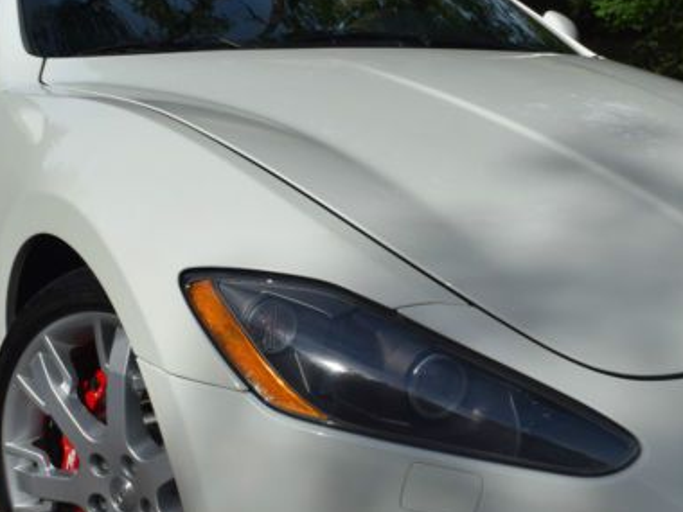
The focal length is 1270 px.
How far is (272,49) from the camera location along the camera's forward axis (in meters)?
3.14

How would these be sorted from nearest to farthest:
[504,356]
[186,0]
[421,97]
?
[504,356] → [421,97] → [186,0]

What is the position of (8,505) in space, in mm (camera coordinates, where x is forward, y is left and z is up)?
(2588, 661, -500)

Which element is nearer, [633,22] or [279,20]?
[279,20]

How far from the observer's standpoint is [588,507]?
171 cm

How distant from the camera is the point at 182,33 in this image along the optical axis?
124 inches

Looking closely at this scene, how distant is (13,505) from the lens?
2573 millimetres

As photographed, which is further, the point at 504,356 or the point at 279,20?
the point at 279,20

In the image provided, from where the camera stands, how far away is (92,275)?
2308mm

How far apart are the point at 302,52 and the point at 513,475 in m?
1.63

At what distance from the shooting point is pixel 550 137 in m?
2.55

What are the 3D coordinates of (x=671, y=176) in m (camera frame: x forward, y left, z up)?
(2.42, -0.64, 0.15)

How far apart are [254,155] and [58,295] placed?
442 mm

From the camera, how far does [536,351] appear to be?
1.85m

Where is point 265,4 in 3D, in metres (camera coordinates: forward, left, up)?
(3.33, 0.19, 0.64)

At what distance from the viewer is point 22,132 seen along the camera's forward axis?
2.74m

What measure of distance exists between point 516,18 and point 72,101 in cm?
161

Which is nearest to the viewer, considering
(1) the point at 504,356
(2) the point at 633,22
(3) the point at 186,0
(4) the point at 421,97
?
(1) the point at 504,356

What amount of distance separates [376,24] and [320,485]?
1.90 meters

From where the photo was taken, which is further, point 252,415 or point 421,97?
point 421,97

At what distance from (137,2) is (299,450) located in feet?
5.54

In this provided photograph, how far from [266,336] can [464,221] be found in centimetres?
44

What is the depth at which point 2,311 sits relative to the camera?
2.73 m
